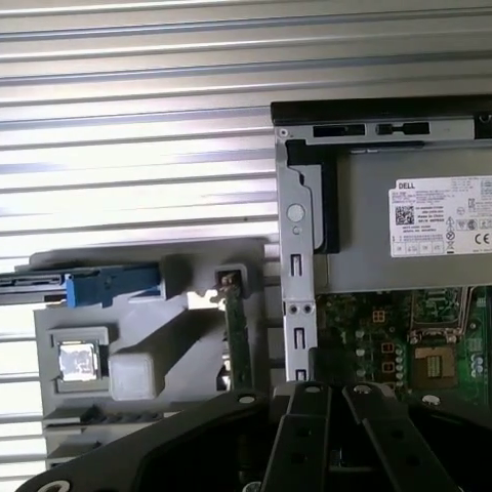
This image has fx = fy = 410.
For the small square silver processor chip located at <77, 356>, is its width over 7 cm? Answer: no
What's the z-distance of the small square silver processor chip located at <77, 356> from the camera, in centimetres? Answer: 36.4 cm
